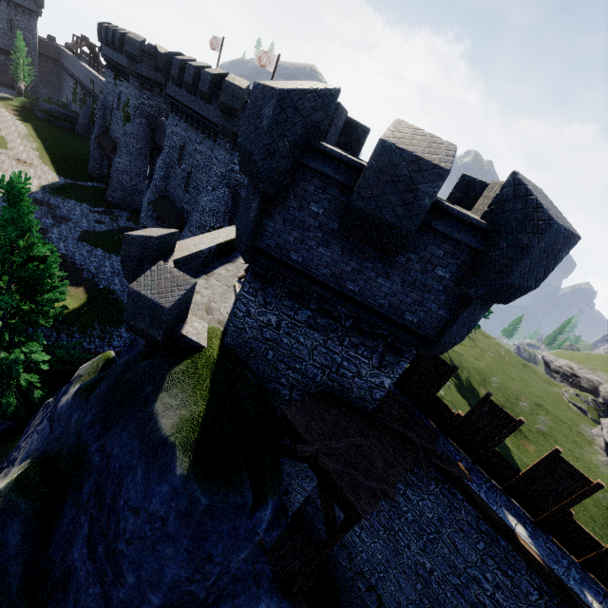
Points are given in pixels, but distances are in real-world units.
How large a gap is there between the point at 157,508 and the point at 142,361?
4.21 meters

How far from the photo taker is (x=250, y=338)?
9.05 meters

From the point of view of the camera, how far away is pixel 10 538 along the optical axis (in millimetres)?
8266

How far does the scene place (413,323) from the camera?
693 cm

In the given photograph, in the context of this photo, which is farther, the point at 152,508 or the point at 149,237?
the point at 149,237

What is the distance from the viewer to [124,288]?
2541 cm

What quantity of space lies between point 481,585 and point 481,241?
30.7 feet

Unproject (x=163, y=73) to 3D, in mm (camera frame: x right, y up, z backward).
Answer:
(-11624, 19111, -25219)

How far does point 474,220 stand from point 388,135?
2.31 m

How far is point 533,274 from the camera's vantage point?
579cm

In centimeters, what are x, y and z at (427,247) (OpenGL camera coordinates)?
(253, 116, -624)

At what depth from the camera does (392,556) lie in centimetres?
1019

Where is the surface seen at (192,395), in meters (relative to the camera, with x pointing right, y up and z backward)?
(-3.00, -2.47, -8.18)

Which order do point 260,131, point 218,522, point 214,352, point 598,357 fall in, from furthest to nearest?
point 598,357
point 214,352
point 218,522
point 260,131

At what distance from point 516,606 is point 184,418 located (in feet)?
32.0

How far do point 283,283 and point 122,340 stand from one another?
58.1 feet

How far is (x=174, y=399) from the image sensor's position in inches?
325

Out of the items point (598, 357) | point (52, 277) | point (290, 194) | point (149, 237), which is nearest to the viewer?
point (290, 194)

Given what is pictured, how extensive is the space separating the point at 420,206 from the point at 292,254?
116 inches

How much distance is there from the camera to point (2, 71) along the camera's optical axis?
63.7 m

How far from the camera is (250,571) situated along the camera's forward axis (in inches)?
352

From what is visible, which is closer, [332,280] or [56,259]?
[332,280]

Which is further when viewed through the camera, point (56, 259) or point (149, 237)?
point (56, 259)
